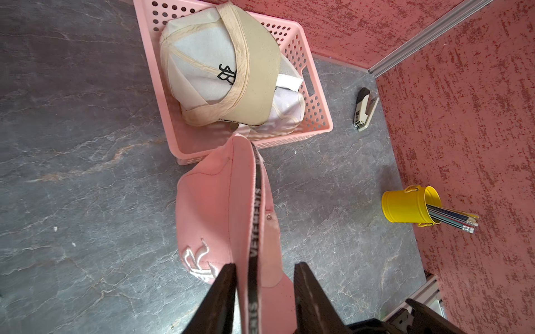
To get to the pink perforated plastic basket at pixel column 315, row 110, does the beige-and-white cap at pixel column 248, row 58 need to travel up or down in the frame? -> down
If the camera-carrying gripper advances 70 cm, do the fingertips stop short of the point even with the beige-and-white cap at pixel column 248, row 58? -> no
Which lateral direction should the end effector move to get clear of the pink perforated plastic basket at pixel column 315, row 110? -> left
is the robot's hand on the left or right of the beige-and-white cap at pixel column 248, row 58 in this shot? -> right
